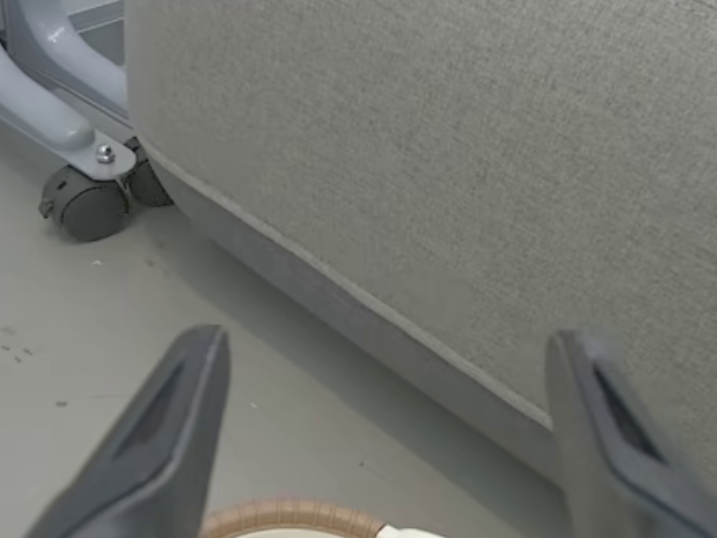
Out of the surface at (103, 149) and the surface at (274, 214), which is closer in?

the surface at (274, 214)

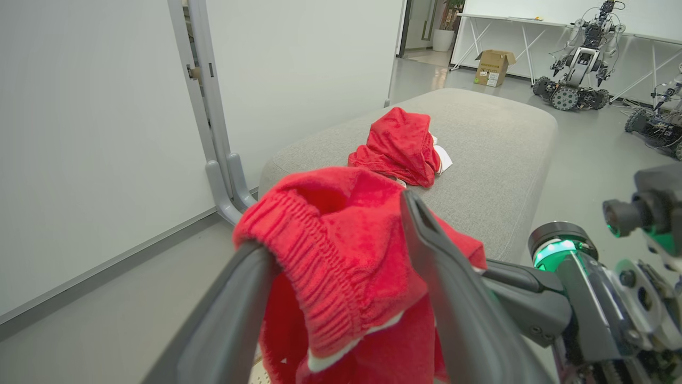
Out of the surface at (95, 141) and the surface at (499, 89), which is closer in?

the surface at (95, 141)

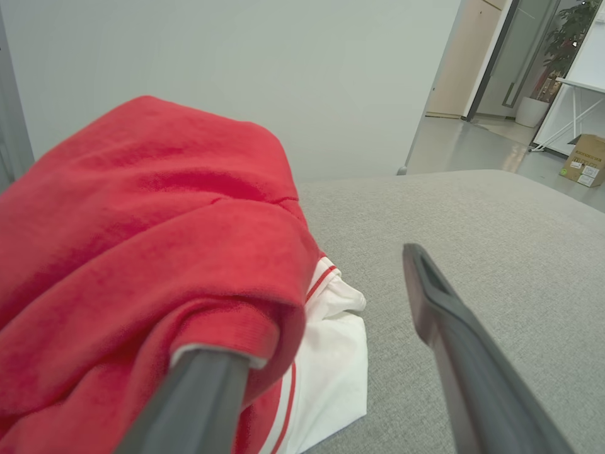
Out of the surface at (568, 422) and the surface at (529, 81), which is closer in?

the surface at (568, 422)

